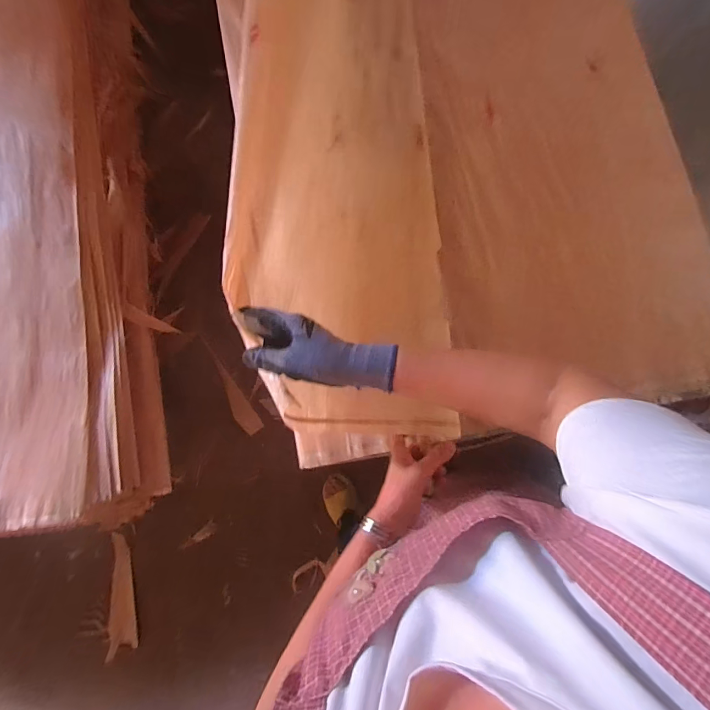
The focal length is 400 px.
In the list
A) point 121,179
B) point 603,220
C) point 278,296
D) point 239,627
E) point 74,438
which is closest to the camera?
point 278,296

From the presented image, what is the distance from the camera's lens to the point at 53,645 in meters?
1.334

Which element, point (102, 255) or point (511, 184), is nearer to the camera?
point (511, 184)

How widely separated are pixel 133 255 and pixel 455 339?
907mm

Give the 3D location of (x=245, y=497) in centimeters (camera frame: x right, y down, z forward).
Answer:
(-36.4, 47.6, 133.4)

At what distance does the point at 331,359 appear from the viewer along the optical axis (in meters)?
0.415

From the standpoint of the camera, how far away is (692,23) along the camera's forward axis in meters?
0.671

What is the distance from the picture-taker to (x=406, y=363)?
0.576m

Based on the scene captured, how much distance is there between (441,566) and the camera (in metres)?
0.268

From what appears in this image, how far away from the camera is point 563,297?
0.629 m

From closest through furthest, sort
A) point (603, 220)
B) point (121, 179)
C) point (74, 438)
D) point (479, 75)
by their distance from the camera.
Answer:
point (603, 220)
point (479, 75)
point (74, 438)
point (121, 179)

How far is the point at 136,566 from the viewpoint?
1.270 meters

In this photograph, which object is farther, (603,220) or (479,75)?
(479,75)

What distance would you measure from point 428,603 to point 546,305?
1.673 feet

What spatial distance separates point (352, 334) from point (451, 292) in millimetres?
182

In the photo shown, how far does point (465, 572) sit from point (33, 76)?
4.775 feet

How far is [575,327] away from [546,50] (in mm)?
496

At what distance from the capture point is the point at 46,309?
37.16 inches

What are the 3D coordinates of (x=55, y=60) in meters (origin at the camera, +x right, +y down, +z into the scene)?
(-0.776, -0.762, 1.035)

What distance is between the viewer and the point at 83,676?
51.56 inches

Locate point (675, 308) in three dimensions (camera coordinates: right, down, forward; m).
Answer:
(0.497, -0.073, 0.619)

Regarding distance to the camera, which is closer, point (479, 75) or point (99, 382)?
point (479, 75)

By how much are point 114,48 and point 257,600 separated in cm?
176.5
